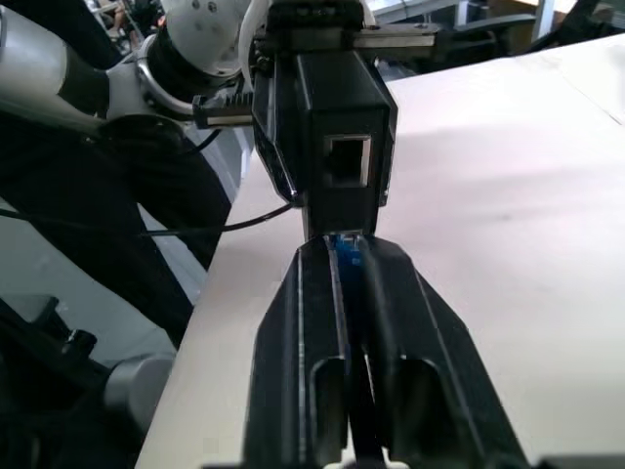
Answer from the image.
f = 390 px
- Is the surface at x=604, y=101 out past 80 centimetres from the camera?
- No
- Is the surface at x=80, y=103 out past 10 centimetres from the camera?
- Yes
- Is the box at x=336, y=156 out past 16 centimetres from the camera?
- No
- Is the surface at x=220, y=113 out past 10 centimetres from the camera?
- Yes
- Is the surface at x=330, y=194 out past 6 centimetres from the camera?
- Yes
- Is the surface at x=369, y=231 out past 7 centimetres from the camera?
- Yes
